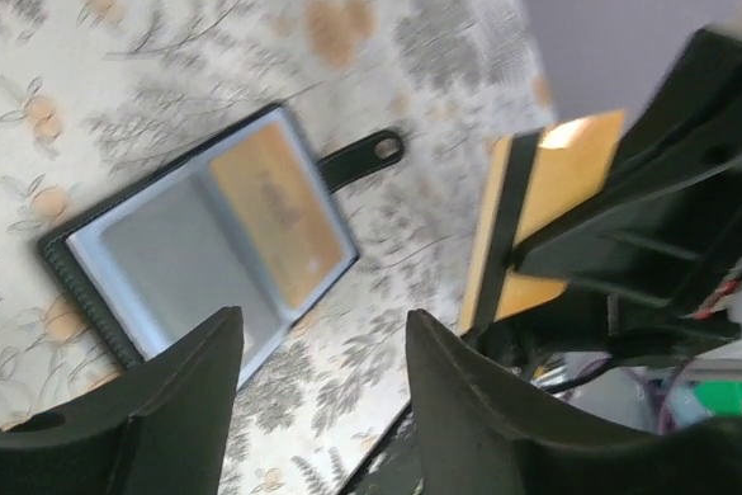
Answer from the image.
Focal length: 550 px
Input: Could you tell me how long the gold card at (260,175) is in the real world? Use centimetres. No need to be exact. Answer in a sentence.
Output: Along its longest axis, the gold card at (260,175) measures 8cm.
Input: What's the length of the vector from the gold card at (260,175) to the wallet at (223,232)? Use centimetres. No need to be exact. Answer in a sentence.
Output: The actual distance between the gold card at (260,175) and the wallet at (223,232) is close to 4cm.
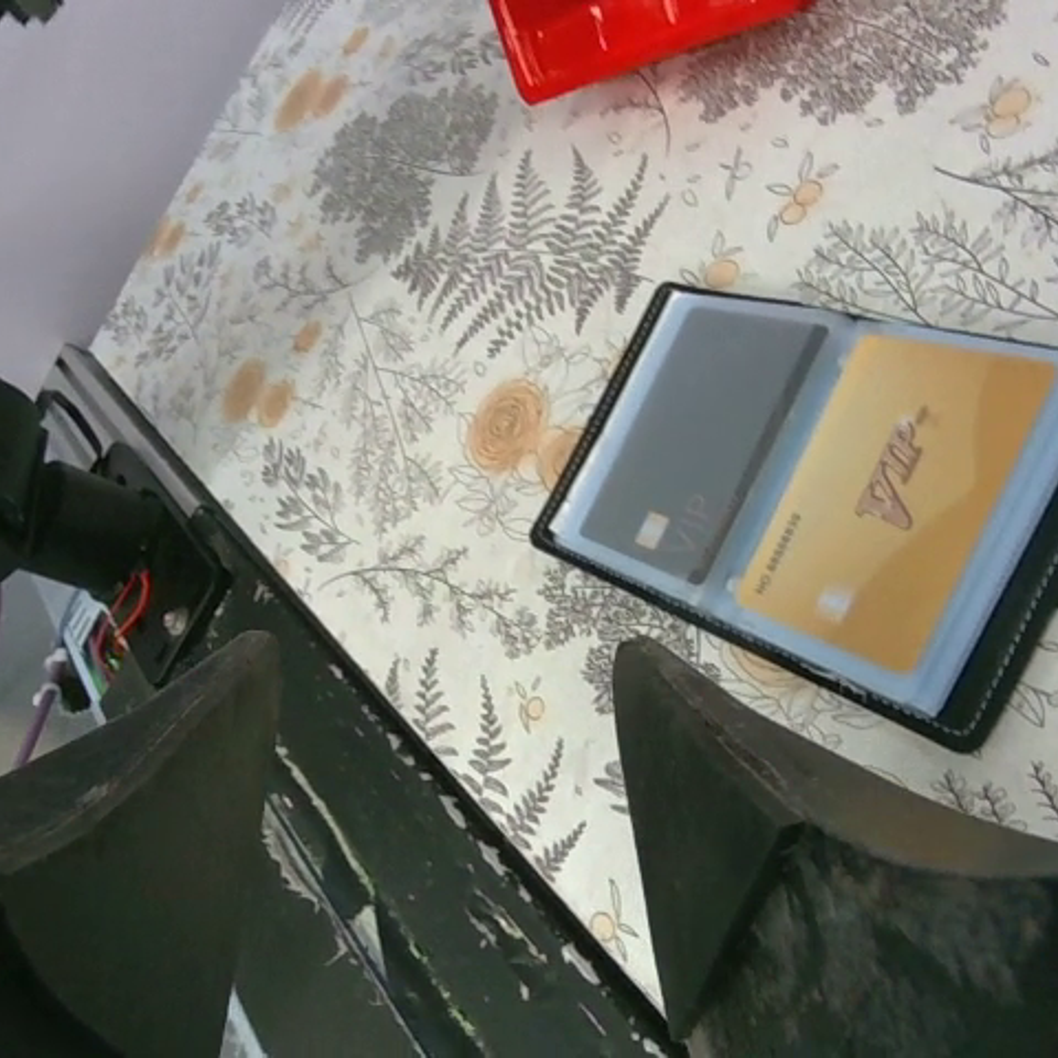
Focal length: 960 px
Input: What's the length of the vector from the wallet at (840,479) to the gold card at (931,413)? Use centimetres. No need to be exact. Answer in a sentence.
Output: The actual distance between the wallet at (840,479) and the gold card at (931,413) is close to 3cm.
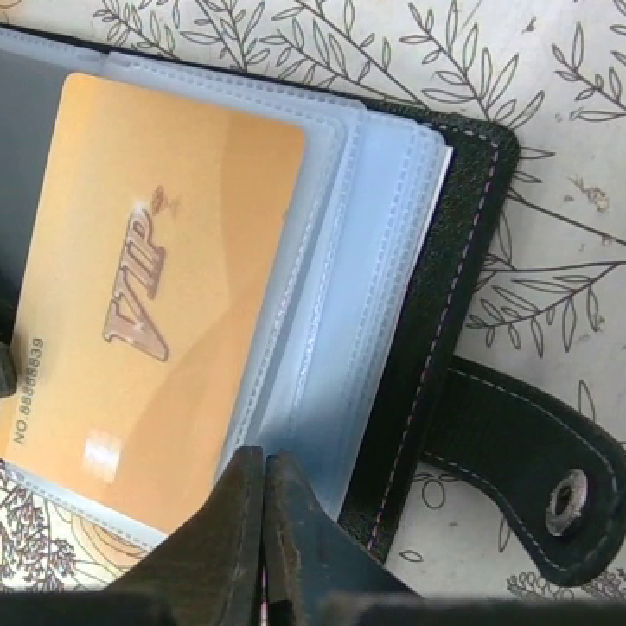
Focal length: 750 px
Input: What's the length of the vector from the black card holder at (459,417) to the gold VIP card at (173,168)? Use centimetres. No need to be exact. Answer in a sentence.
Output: The actual distance between the black card holder at (459,417) and the gold VIP card at (173,168) is close to 7cm.
